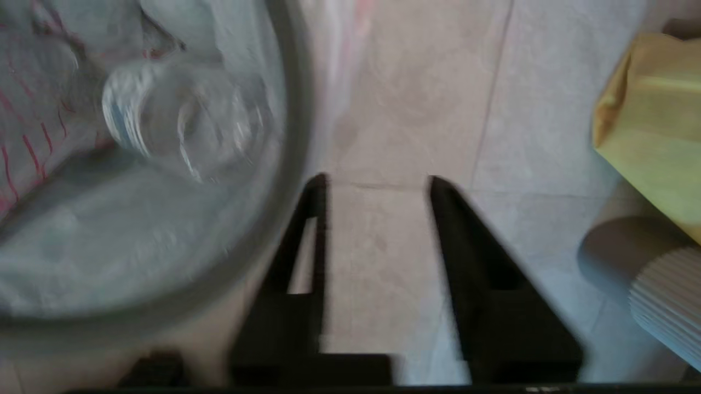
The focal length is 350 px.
Looking at point [590, 284] and point [527, 172], the one further back is point [590, 284].
The range from the camera to point [233, 139] is 18.4 cm.
The depth of point [659, 145] is 40.6 cm.
Looking through the camera, point [396, 166] is about 46.6 cm away.
